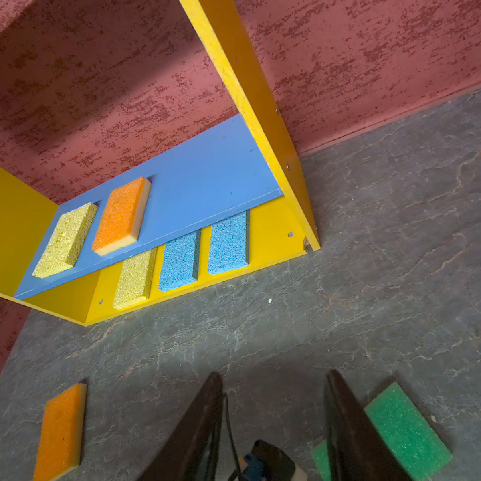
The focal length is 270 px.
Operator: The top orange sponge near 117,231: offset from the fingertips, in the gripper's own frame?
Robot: Left 21.9 centimeters, down 8.0 centimeters, forward 28.5 centimeters
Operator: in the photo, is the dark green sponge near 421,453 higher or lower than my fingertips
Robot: Lower
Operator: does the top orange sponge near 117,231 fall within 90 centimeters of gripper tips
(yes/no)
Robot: Yes
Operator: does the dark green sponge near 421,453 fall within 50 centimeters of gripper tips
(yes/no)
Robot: Yes
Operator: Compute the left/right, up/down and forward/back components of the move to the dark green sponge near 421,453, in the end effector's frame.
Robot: Right 14.3 centimeters, down 19.4 centimeters, forward 7.8 centimeters
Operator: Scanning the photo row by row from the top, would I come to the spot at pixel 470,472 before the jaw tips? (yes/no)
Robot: No
